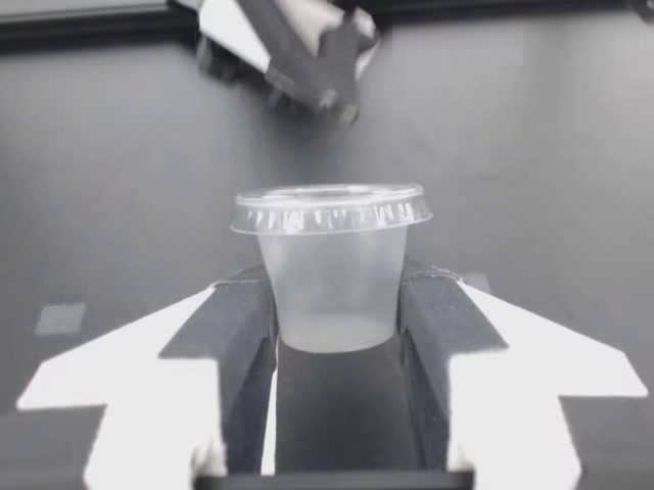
Roughly how far is the surface at (13, 148) from the surface at (343, 446) in the actual scene? (in m) Roughly is fine. Answer in a sentence.
Answer: In the real scene, the surface at (13, 148) and the surface at (343, 446) are separated by 0.32 m, point to point.
When you look at this photo, can you tell me which of the two, the surface at (613, 201) or the surface at (456, 39), is positioned farther away from the camera that took it? Answer in a sentence.
Answer: Between the surface at (613, 201) and the surface at (456, 39), the one lying at greater depth is the surface at (456, 39).
I want to know how far the surface at (489, 77) is from the camera. (in m) Roughly is fine. Answer in a sentence.
Answer: Seen from the camera, the surface at (489, 77) lies at a depth of 0.46 m.
Please tell me the depth of the surface at (13, 148) as seen from the camera. (in m) Roughly is fine. Answer in a sentence.
Answer: In this image, the depth of the surface at (13, 148) is roughly 0.44 m.
Give me the depth of the surface at (343, 446). (in m) Roughly is fine. Answer in a sentence.
Answer: In this image, the depth of the surface at (343, 446) is roughly 0.27 m.
